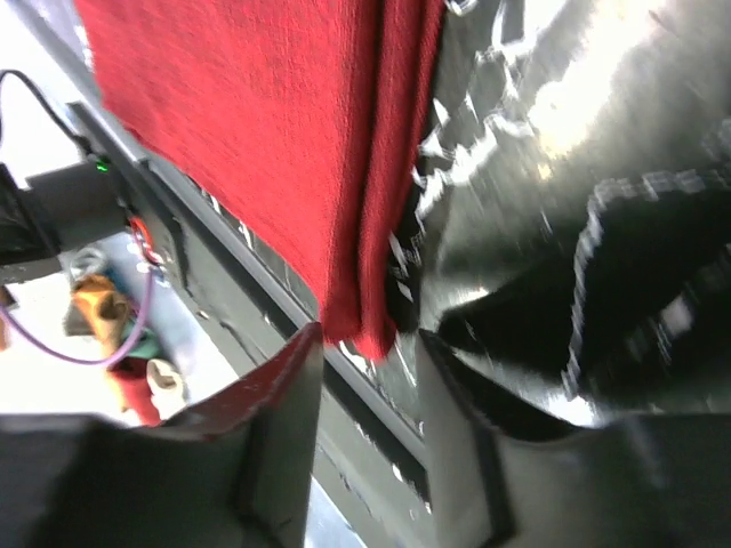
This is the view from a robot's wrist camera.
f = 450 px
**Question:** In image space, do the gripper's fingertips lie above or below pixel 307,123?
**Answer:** below

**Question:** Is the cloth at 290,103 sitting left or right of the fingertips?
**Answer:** left

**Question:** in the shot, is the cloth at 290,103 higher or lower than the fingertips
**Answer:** higher

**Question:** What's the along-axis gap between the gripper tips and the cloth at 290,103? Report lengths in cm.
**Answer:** 5.5

